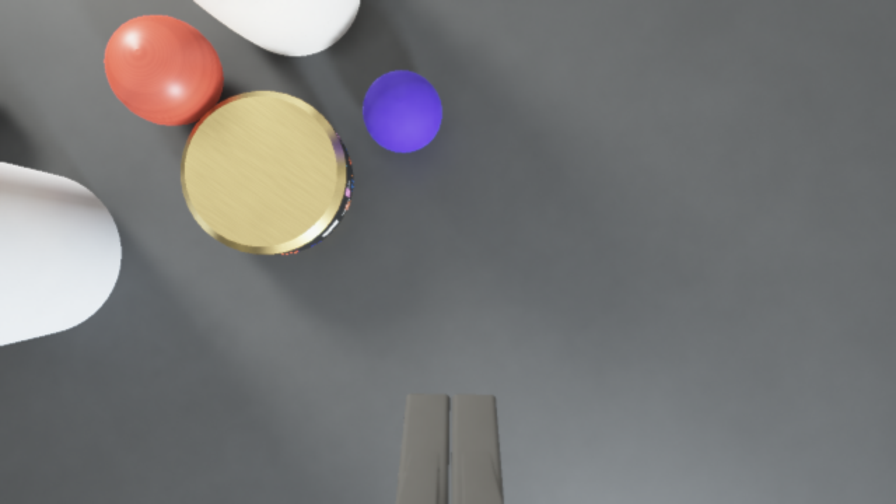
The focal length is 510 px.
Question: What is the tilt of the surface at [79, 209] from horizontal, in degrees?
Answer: 89 deg

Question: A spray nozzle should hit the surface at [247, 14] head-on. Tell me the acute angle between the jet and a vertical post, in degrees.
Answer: 86 deg

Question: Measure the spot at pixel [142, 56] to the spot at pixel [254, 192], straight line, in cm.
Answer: 7.9 centimeters

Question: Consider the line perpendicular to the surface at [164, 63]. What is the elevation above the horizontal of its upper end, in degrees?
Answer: 65 deg

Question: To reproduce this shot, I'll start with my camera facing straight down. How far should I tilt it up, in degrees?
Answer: 2 deg

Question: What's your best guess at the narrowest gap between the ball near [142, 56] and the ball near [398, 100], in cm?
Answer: 7.6 centimeters

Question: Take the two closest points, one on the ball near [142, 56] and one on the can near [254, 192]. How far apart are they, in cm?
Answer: 0.4 centimeters

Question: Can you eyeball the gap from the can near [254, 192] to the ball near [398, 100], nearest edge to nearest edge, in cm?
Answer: 1.5 centimeters

